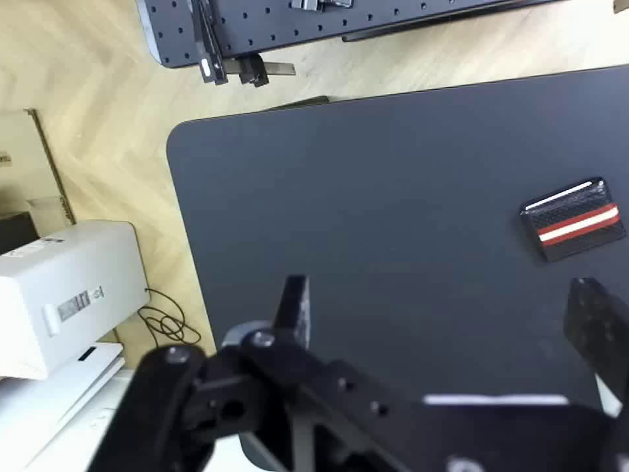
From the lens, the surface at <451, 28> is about 1220 mm away.
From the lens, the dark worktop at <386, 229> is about 720 mm away.
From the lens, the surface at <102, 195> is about 1849 mm away.
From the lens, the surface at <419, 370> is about 785 mm away.
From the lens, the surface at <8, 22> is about 1707 mm away.
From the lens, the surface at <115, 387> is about 2012 mm away.
